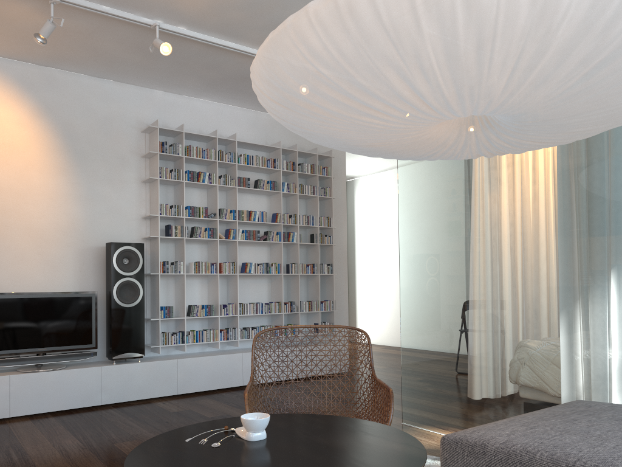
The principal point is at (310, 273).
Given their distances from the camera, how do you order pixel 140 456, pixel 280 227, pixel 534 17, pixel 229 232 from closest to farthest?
pixel 534 17
pixel 140 456
pixel 229 232
pixel 280 227

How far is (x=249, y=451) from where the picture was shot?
1531 mm

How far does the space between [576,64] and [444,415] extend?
2.47 meters

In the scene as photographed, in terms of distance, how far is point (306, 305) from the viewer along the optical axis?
5685 millimetres

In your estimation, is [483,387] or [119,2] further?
[119,2]

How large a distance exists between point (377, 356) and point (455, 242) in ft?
13.6

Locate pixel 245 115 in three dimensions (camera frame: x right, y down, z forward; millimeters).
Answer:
(-680, -1629, 5542)

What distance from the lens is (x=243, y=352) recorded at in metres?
5.10

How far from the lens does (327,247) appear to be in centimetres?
598

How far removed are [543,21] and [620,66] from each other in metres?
0.31

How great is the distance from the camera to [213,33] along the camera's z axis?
3.91 meters

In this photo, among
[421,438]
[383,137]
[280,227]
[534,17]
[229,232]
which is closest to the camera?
[534,17]

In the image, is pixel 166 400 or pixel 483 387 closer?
pixel 483 387

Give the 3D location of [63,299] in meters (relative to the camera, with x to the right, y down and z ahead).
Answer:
(-1.98, 0.20, 4.29)

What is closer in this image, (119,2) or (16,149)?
(119,2)

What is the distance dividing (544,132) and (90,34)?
11.2 feet

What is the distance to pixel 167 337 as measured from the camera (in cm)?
477

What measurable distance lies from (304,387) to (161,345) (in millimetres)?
1359

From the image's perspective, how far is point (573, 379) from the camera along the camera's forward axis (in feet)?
8.86

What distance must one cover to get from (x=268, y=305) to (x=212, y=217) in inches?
40.5

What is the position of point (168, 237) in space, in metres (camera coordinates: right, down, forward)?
(-1.27, -0.32, 4.79)

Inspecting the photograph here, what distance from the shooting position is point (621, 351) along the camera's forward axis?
2.52 m

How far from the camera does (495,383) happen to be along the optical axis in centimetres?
306
